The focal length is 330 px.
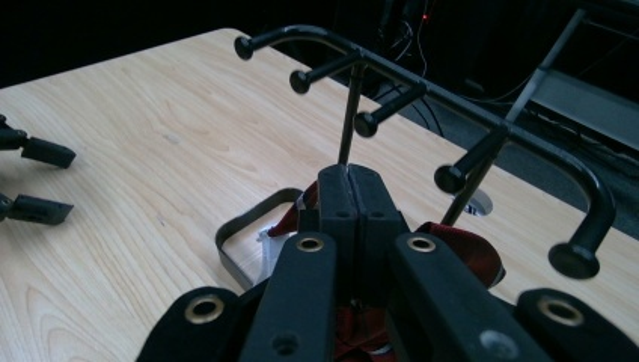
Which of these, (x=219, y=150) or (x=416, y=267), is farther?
(x=219, y=150)

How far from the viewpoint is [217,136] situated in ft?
1.361

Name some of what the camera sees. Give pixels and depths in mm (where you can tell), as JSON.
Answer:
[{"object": "red strap", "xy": [461, 249]}, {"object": "pegs", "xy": [365, 122], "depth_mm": 143}]

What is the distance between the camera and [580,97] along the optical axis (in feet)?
4.169

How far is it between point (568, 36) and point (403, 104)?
143.6cm

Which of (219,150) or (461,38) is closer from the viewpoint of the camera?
(219,150)

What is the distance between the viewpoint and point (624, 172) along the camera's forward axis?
152.1 centimetres

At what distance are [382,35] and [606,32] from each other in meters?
0.891

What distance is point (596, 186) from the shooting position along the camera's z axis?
127 mm

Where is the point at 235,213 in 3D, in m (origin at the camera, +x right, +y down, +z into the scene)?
(-0.085, 0.033, 0.334)

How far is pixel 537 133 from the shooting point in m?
1.662

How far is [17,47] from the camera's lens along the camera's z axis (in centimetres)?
77.5

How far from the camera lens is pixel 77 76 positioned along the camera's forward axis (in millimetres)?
475

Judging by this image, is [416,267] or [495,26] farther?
[495,26]

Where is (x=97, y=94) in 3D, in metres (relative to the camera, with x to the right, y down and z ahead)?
(-0.307, -0.120, 0.450)

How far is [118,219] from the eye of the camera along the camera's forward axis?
1.036ft

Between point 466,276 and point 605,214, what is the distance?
0.094 metres

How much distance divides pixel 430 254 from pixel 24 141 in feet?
1.345
